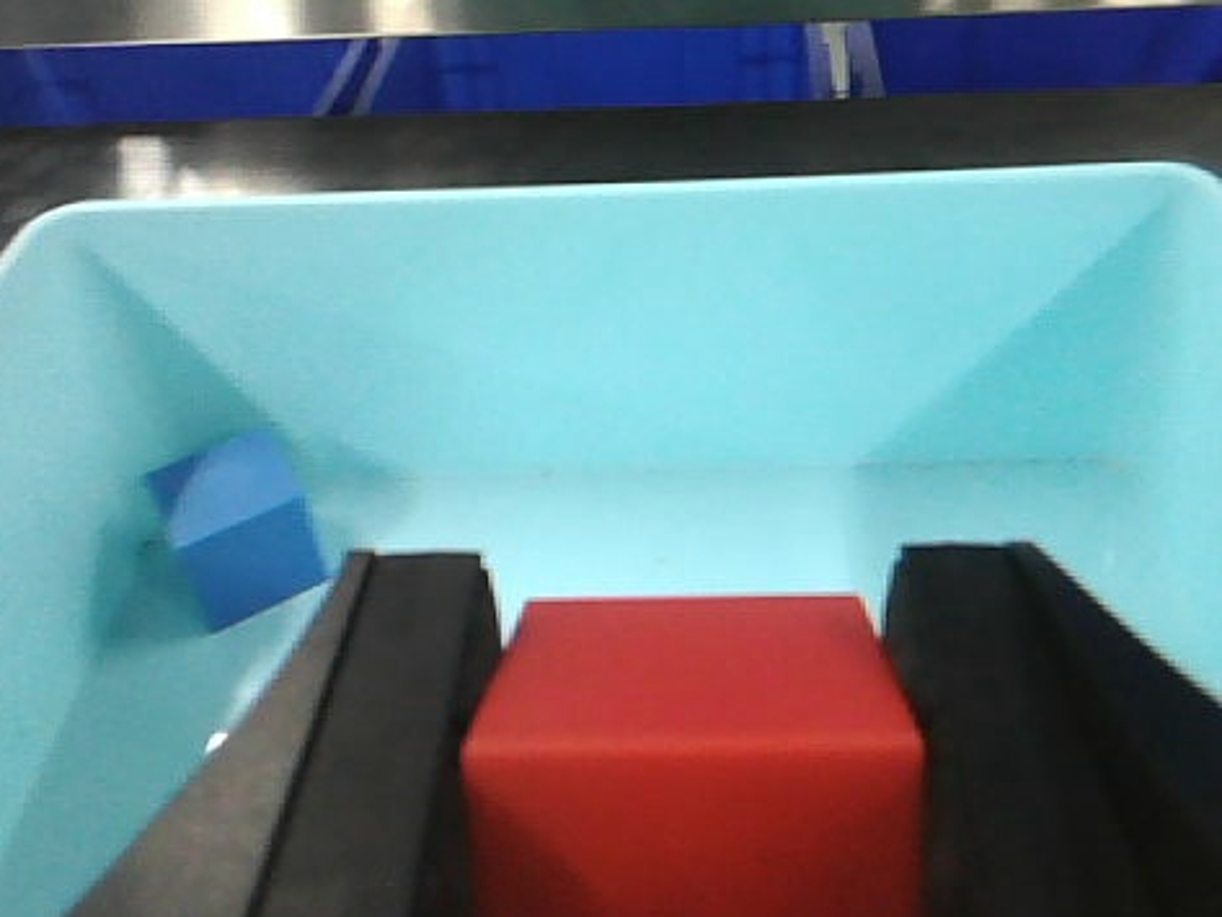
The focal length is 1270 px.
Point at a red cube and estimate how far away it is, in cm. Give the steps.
Pixel: (688, 765)
Edges: (466, 772), (921, 772)
Apparent size = 921 - 466 = 455 px
Real size ≈ 3.2 cm
Depth = focal length · real size / apparent size = 1270 · 3.2 / 455 = 8.9 cm
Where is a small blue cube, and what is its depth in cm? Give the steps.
Pixel: (233, 502)
Edges: (209, 451), (273, 606)
Apparent size = √((273 - 209)² + (606 - 451)²) = 168 px
Real size ≈ 4.7 cm
Depth = focal length · real size / apparent size = 1270 · 4.7 / 168 = 35.5 cm
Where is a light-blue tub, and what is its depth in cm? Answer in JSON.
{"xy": [698, 386], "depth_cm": 38.2}
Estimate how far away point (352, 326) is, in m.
0.37
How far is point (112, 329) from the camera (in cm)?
36.6
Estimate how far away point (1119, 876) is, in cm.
7.2
